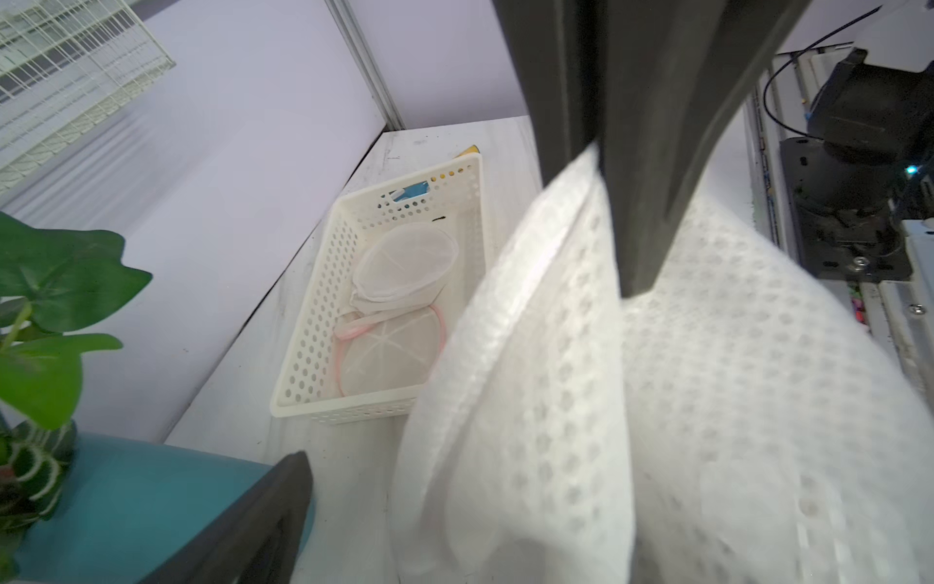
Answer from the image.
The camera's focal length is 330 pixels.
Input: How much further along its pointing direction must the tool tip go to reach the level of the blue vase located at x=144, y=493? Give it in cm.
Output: 8 cm
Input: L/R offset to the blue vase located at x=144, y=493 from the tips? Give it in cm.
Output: left by 21 cm
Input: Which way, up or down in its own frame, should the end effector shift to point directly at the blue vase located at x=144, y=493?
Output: down
